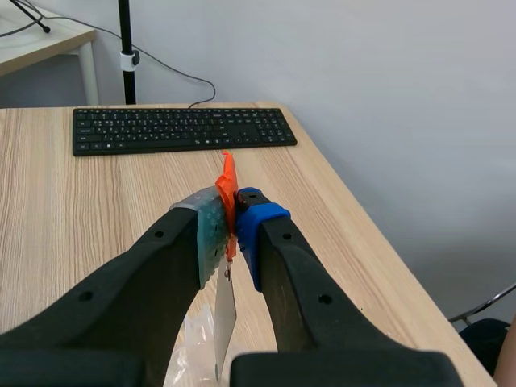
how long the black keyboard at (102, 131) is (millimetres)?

409 millimetres, roughly.

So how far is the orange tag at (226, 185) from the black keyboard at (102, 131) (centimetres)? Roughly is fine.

51 centimetres

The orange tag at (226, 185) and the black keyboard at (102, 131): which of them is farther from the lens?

Farther: the black keyboard

